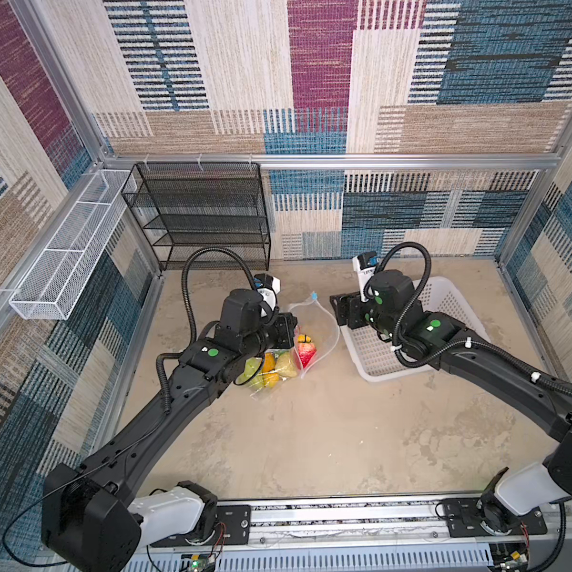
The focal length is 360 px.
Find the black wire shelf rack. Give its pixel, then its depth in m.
(175, 205), 1.084 m
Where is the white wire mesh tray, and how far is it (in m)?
(52, 288), 0.718 m
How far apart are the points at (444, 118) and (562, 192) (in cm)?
38.2
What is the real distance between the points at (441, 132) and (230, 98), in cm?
52.7
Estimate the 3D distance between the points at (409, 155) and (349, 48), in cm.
31.3
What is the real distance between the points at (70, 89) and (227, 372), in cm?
75.3
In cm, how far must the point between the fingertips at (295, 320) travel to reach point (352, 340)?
19.9
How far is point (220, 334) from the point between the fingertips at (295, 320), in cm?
22.7
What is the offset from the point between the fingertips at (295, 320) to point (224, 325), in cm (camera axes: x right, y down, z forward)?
-10.3, -0.6, -20.4
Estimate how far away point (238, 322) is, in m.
0.572
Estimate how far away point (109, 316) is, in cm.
99.1
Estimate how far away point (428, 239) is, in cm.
121.1
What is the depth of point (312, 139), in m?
0.938
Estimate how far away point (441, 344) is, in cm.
54.2
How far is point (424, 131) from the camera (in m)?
0.924
